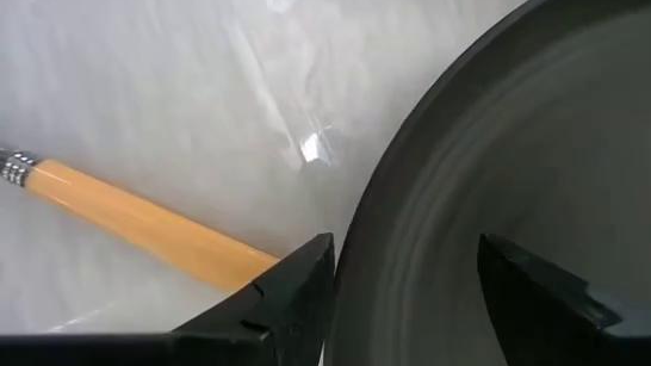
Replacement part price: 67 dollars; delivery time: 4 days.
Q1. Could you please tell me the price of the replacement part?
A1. The replacement part costs 67 dollars.

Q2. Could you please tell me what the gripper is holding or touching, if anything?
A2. The gripper's open fingers are on either side of the rim of a dark grey round object, but they don't appear to be closed on it.

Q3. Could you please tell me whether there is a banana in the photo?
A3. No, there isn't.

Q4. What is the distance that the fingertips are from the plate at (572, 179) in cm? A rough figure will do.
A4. 7 cm away.

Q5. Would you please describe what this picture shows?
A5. A black two-fingered gripper is at the edge of a dark grey, round, dish-like object, with an orange stick with a dark, silver-dotted band lying on a pale, shiny surface to the left.

